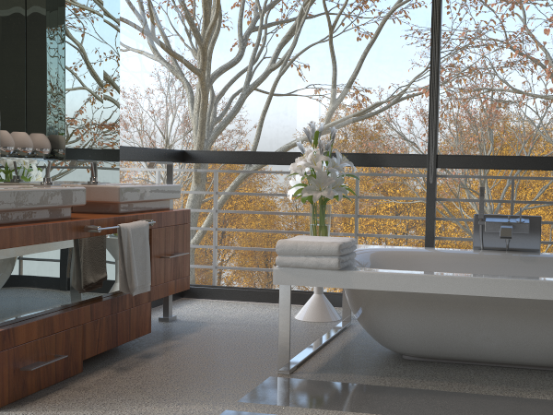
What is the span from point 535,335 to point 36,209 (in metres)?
2.34

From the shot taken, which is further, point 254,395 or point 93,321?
point 93,321

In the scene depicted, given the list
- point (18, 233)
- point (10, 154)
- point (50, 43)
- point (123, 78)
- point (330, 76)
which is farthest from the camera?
point (330, 76)

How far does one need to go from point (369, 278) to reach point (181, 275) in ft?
5.02

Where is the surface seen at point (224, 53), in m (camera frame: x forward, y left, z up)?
(8.39, 0.52, 1.56)

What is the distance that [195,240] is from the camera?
19.1 meters

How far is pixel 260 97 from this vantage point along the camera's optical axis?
8.05 m

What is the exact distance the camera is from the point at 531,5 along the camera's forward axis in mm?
7016

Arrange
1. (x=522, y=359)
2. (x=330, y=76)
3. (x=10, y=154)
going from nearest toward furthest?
(x=522, y=359) < (x=10, y=154) < (x=330, y=76)

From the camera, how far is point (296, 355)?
4.22 meters

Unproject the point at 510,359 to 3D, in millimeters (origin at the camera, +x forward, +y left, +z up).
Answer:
(3888, -1136, -738)

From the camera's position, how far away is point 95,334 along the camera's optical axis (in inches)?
156

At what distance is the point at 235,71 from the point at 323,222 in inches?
136

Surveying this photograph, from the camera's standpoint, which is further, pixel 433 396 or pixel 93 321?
pixel 93 321

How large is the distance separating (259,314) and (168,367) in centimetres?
153

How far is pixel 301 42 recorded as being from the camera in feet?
25.9

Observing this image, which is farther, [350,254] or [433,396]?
[350,254]

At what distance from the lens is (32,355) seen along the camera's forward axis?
348 cm

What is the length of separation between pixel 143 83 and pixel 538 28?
11.6 feet

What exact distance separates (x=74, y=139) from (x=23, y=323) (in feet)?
4.63

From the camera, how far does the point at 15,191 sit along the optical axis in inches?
136

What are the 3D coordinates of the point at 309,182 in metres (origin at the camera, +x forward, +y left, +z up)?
(5.10, -0.21, 0.16)

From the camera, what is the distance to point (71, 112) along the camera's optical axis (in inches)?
179
